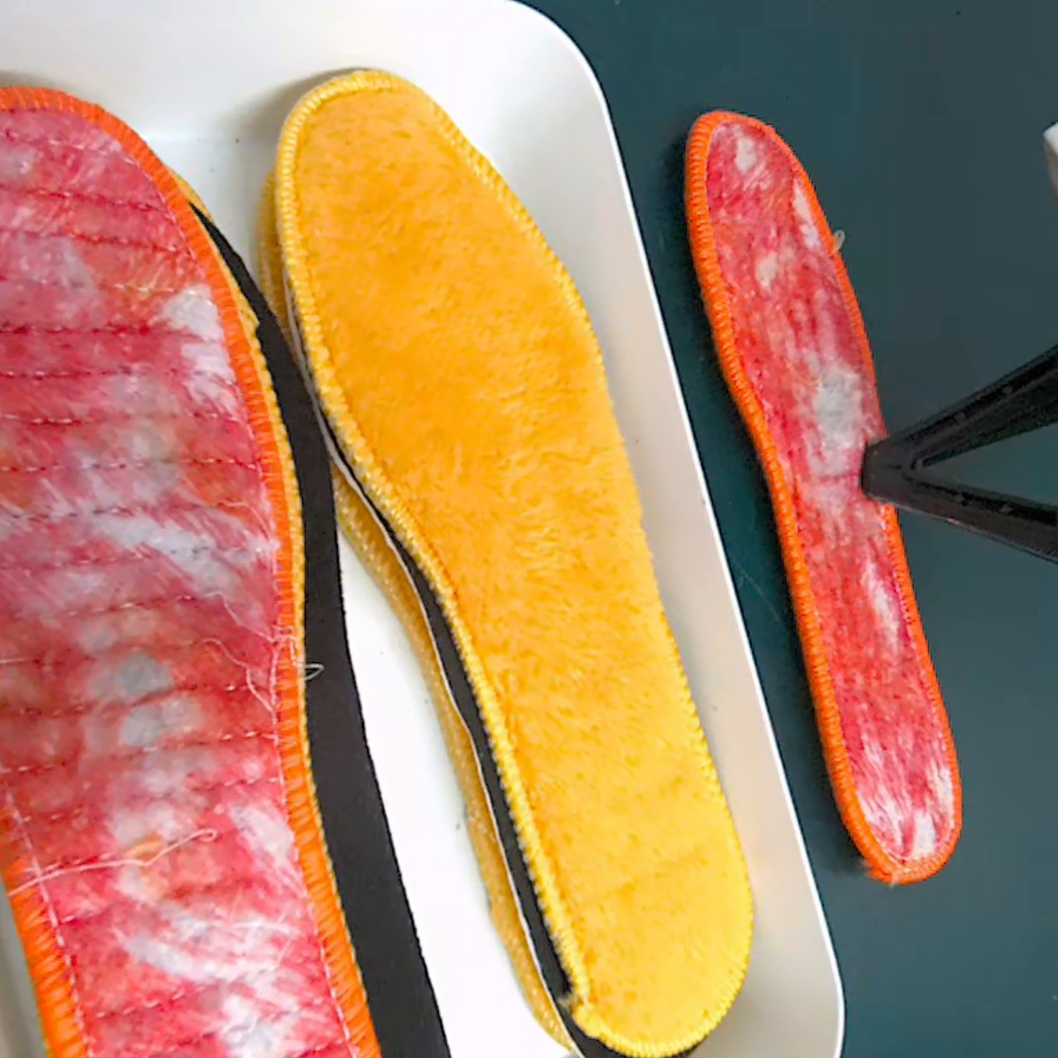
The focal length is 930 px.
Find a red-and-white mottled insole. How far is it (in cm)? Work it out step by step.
Pixel: (787, 321)
Opposite edges: (730, 114), (933, 871)
Size in the image = √((933 - 730)² + (871 - 114)²) = 784 px
Actual size ≈ 23.5 cm
Distance = focal length × actual size / size in the image = 930 × 23.5 / 784 = 27.9 cm
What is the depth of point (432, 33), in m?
0.223
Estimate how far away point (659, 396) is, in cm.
23.1
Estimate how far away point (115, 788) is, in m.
0.165
